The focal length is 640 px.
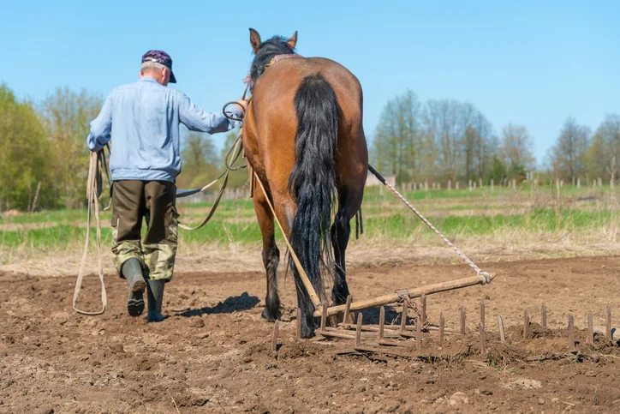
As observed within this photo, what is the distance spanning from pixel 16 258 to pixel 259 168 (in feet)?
20.4

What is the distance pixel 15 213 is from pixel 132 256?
105 ft

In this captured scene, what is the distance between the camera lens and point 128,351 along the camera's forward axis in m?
4.46

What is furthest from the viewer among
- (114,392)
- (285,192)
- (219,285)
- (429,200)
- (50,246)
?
(429,200)

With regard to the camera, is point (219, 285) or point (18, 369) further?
point (219, 285)

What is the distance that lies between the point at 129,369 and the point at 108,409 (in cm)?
89

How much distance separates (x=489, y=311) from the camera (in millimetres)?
5461

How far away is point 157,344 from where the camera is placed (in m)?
4.66

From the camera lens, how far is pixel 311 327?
14.3 ft

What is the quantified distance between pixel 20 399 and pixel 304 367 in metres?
1.49

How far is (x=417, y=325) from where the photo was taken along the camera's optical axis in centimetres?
359

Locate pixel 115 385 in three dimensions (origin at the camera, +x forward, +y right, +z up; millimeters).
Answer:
(3547, -1081, -988)

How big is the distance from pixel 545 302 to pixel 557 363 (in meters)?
2.40

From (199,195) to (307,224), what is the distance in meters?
51.6

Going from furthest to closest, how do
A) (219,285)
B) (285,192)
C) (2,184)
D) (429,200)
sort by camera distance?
(2,184), (429,200), (219,285), (285,192)

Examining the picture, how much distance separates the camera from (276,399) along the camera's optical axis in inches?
122

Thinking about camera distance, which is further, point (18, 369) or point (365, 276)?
point (365, 276)

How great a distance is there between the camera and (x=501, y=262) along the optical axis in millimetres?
8719

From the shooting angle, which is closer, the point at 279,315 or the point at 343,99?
the point at 343,99

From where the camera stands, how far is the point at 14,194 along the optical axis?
134 ft

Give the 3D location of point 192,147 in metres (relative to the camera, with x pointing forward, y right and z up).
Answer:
(57.88, -10.66, 5.43)

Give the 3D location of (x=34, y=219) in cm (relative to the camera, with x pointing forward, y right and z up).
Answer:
(2230, -960, -42)

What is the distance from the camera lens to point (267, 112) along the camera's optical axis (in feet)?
14.2
